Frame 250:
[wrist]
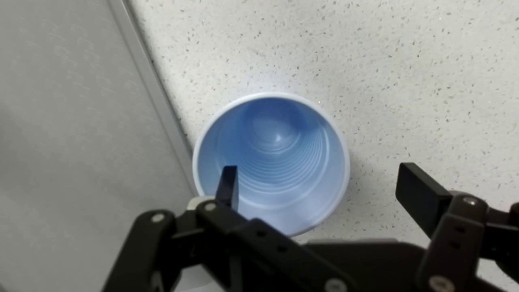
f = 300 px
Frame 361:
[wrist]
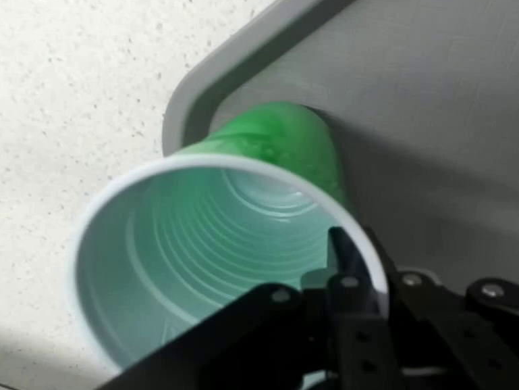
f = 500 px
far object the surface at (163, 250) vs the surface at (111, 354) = surface at (163, 250)
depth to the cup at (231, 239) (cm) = 21.8
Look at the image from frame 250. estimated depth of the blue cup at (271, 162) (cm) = 25.2
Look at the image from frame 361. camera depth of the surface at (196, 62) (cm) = 24.4
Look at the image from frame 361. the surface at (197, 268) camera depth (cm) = 19.8
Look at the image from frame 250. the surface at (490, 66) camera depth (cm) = 25.6
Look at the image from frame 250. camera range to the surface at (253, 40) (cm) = 25.6
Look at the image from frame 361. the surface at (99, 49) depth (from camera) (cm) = 25.5
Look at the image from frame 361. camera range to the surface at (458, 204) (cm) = 23.3
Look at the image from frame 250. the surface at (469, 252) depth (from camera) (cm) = 8.4
